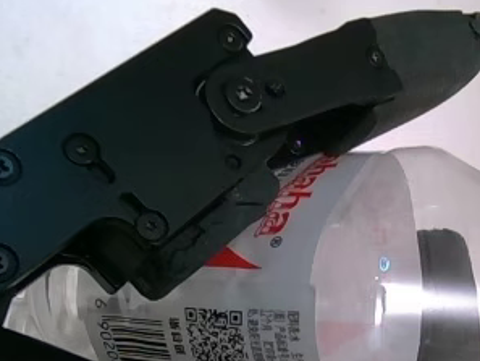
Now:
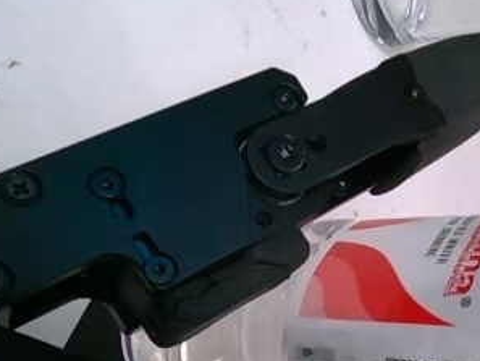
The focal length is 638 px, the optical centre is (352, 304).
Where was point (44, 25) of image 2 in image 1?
out of view
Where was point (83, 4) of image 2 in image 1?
out of view
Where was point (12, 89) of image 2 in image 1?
out of view
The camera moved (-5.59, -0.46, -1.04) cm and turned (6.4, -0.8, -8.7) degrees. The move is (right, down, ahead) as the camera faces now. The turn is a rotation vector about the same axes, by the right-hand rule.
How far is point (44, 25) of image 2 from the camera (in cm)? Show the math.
In image 1: out of view, so can't triangulate
Estimated depth ≈ 15.5 cm
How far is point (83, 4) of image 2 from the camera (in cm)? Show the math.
In image 1: out of view, so can't triangulate
Estimated depth ≈ 16.3 cm
